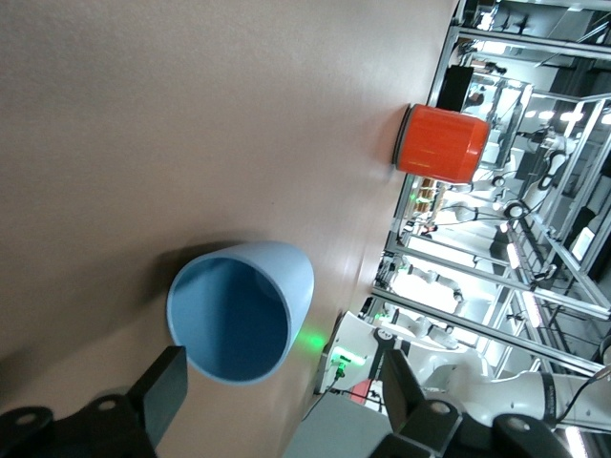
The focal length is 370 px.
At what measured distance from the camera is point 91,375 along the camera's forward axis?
0.577 feet

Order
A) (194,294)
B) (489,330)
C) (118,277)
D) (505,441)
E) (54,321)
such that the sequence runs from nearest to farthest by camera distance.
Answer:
(505,441) → (54,321) → (118,277) → (194,294) → (489,330)

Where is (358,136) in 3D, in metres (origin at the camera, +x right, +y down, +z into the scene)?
(0.074, -0.142, 0.547)

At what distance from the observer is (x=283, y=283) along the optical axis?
0.20 metres

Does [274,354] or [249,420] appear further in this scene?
[249,420]

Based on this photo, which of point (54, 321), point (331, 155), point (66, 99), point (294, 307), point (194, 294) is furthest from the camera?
point (331, 155)

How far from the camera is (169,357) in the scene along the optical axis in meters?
0.14

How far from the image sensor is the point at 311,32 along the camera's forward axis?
0.953 feet

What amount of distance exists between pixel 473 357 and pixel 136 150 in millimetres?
937

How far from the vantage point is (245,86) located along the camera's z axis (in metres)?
0.23

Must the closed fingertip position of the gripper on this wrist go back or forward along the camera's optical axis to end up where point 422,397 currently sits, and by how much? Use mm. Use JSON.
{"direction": "back", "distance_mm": 48}

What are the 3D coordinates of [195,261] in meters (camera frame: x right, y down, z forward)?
(-0.063, 0.016, 0.205)

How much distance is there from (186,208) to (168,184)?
0.077 feet

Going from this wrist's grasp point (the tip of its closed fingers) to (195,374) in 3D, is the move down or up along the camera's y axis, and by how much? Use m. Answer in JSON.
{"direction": "down", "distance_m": 0.044}

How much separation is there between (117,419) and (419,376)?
886 mm

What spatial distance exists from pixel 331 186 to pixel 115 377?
1.143 ft

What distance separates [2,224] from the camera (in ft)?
0.39

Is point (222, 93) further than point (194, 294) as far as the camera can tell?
No

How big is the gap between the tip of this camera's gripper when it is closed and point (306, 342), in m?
0.49

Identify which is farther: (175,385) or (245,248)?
(245,248)

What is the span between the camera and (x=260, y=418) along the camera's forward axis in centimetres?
49.6

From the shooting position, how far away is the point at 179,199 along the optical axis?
0.20 meters

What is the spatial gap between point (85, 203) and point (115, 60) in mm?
56

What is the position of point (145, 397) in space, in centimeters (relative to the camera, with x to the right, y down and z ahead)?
(-5.1, 5.2, 11.6)

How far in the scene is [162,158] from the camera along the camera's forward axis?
179 millimetres

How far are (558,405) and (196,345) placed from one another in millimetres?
731

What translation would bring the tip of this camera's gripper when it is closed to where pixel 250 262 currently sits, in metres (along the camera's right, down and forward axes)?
(-0.020, -0.047, 0.028)
